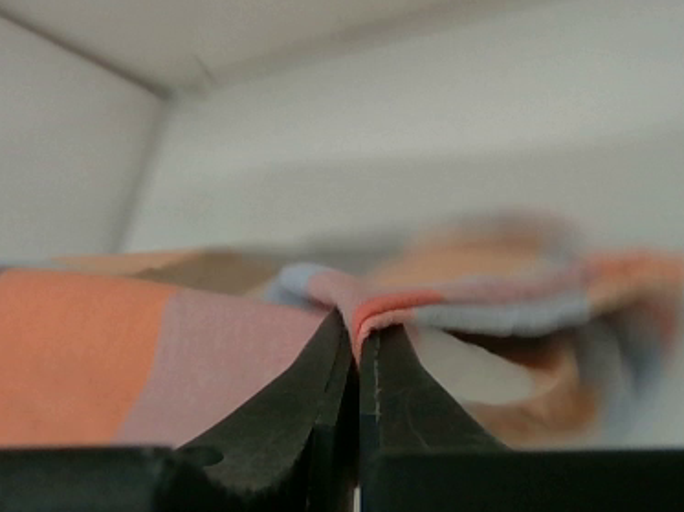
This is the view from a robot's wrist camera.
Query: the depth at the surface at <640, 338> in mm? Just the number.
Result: 393
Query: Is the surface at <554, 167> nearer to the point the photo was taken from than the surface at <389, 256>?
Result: yes
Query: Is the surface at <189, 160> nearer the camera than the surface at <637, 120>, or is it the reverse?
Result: surface at <637, 120>
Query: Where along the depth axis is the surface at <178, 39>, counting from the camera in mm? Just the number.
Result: 758
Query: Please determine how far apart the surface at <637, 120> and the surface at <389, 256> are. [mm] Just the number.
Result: 215
